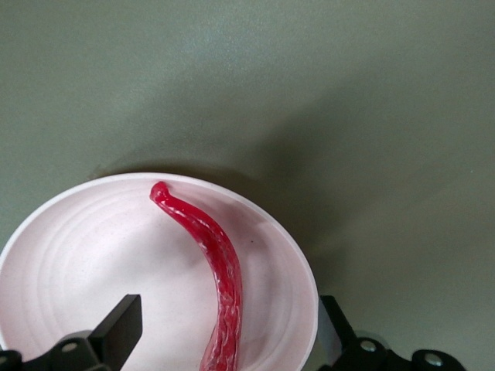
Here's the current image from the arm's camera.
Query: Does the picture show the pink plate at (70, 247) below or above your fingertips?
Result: Above.
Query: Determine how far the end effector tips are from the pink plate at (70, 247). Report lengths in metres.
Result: 0.108 m.
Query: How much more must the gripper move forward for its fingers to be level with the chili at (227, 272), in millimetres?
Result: 19 mm.
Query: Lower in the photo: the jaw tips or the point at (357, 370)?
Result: The point at (357, 370).
